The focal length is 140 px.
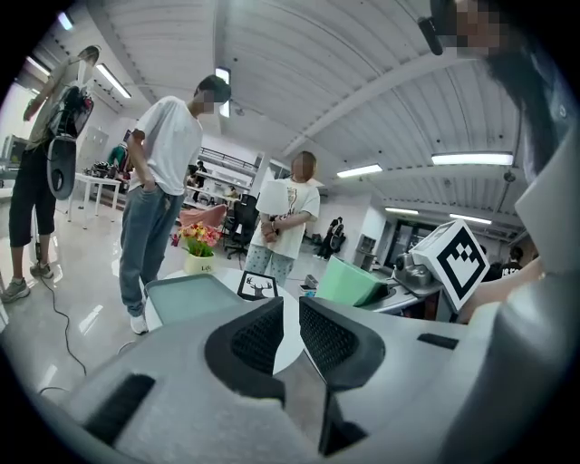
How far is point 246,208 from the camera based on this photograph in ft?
6.931

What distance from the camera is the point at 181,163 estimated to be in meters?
0.625

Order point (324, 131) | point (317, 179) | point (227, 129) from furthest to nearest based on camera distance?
point (317, 179) > point (227, 129) > point (324, 131)

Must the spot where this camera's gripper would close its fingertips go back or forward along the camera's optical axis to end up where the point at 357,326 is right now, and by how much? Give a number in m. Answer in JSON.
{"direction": "back", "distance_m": 0.052}

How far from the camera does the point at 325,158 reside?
3.357 metres

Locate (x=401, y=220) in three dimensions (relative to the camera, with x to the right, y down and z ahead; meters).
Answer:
(4.562, -0.438, 4.765)

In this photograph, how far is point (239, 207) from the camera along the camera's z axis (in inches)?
83.83

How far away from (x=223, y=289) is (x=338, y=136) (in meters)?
3.088

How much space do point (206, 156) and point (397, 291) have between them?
3901 mm

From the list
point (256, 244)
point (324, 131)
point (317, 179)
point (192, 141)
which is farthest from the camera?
point (317, 179)

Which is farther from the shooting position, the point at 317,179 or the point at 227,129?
the point at 317,179

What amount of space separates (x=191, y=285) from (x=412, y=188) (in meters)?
4.641

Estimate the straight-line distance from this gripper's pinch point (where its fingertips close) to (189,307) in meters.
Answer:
0.357

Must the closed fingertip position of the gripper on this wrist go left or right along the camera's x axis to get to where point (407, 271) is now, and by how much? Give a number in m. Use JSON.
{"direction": "right", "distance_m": 0.133}

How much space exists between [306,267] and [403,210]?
3676 mm

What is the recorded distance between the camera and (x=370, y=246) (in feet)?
15.413

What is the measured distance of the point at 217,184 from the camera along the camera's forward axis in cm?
300.3

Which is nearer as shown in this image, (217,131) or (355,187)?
(217,131)

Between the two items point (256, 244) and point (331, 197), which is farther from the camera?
point (331, 197)

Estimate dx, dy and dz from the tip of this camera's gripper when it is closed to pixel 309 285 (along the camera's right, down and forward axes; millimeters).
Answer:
(161, 440, 1067)

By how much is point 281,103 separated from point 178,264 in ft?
9.799

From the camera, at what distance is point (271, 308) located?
3.47 inches

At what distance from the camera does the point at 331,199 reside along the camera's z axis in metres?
5.410

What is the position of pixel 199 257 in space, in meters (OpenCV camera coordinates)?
(-0.328, 0.096, 0.437)

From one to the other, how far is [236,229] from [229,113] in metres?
2.171

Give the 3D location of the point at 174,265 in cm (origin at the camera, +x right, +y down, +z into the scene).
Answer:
(-144.3, 43.3, 137.4)

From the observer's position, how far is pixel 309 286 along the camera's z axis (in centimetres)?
116.0
